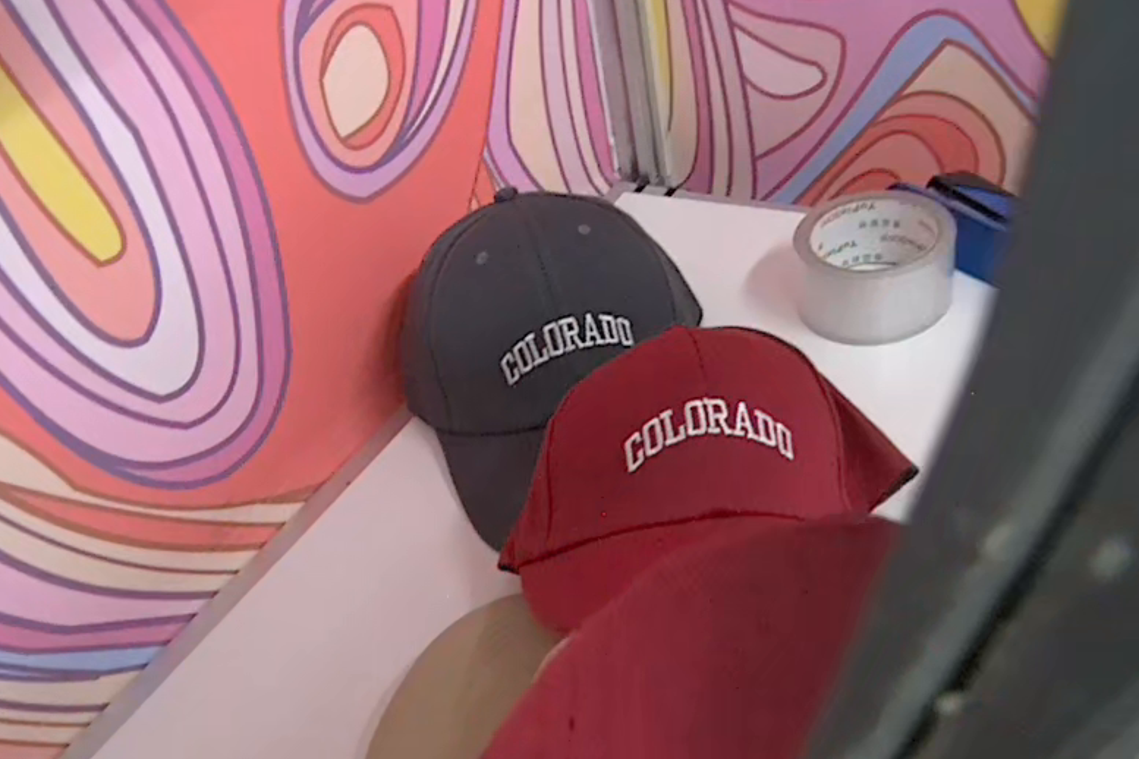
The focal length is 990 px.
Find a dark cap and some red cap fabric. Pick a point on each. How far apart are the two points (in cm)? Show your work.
Dark cap: pixel (546, 284), depth: about 56.6 cm
Red cap fabric: pixel (701, 443), depth: about 44.5 cm
Difference in the image plane: about 11.5 cm
Depth difference = 56.6 - 44.5 = 12.1 cm
Straight-line distance = sqrt(difference in the image plane^2 + depth difference^2) = sqrt(11.5^2 + 12.1^2) = 16.7 cm
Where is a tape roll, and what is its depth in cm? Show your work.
Pixel: (868, 242)
Opposite edges: (799, 272), (952, 263)
Size in the image = sqrt((952 - 799)^2 + (272 - 263)^2) = 153 px
Actual size: about 9.1 cm
Distance = focal length * actual size / size in the image = 990 * 9.1 / 153 = 58.9 cm
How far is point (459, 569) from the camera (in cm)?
55.1
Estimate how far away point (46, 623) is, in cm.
51.9
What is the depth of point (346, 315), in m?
0.647
